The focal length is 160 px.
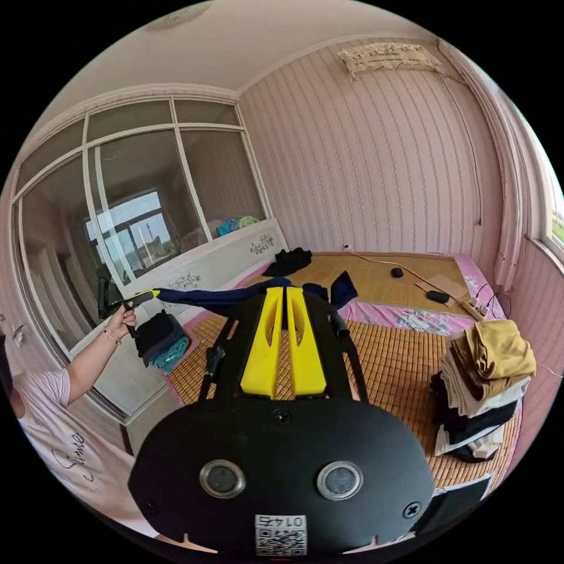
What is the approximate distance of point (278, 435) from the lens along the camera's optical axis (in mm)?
39

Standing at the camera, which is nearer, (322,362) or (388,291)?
(322,362)

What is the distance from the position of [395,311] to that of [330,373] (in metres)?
0.975

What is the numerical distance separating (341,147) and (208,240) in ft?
5.335

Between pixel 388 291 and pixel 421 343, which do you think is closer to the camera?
pixel 421 343

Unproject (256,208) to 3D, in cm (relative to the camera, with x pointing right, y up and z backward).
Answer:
(-37.3, 110.1, -210.2)

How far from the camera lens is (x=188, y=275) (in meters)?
1.353

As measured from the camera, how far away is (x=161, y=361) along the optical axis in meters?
0.780

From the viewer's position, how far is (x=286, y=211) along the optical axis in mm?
1975

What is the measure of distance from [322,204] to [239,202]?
1.209 meters

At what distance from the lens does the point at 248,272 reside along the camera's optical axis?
1794 mm

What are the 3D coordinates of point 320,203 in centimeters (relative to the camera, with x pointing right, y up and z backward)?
(41.3, 95.1, -168.7)

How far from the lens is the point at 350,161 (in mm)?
1259

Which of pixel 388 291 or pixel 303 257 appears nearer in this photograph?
pixel 388 291

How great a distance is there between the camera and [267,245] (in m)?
1.975

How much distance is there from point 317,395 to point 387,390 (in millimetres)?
664

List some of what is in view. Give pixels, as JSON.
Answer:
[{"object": "shirt", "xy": [202, 296]}]

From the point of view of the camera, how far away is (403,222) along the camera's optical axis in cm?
127.3
